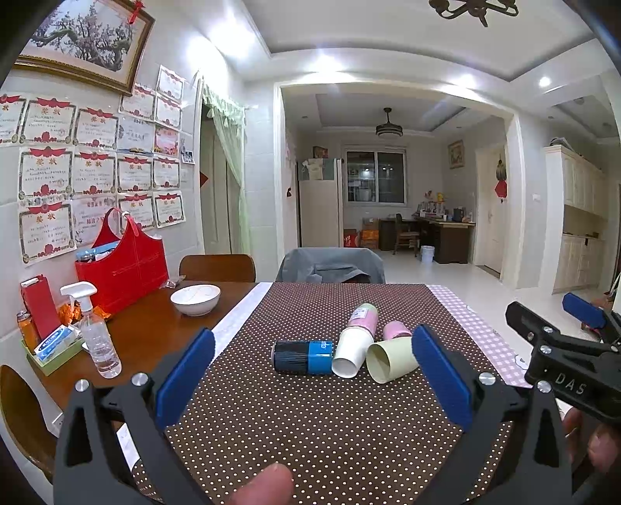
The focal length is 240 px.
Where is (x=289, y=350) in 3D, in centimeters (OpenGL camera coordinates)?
(-4.1, -16.3, -41.2)

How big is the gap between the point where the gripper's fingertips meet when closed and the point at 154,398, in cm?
9.1

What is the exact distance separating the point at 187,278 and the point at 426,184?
17.086ft

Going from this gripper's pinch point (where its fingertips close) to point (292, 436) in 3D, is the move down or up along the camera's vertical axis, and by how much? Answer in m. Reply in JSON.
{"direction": "down", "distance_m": 0.221}

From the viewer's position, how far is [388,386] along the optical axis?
37.6cm

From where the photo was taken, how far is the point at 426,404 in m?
0.318

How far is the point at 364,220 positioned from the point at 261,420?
5180 millimetres

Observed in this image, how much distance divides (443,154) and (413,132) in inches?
33.78

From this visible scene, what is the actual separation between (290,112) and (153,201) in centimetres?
303.8

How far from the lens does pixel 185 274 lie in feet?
3.700

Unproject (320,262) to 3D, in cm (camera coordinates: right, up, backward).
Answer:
(4.0, -0.7, -116.3)

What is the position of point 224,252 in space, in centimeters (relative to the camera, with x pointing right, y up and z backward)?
(-95.7, 9.5, -250.1)

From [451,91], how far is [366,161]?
9.839ft

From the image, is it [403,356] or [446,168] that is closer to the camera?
[403,356]

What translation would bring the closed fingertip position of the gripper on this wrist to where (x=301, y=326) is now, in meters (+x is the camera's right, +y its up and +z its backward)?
(-0.028, -0.136, -0.483)

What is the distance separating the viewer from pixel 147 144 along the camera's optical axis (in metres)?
0.947

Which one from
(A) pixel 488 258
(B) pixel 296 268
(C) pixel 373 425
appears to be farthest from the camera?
(A) pixel 488 258

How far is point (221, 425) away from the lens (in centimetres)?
28.8

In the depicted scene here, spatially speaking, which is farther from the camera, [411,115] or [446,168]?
[446,168]

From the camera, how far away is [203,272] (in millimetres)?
1119

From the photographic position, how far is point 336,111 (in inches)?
143.77

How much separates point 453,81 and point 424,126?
2.264 m

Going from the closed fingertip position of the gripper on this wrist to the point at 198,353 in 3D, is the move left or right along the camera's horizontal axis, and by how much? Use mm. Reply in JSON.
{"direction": "left", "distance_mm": 51}

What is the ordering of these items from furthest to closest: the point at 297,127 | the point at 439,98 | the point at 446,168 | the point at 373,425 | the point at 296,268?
the point at 446,168 → the point at 297,127 → the point at 439,98 → the point at 296,268 → the point at 373,425

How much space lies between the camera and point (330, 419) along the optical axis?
1.019 ft

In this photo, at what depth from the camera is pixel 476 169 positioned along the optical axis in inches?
127.86

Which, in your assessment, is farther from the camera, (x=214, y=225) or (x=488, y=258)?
(x=488, y=258)
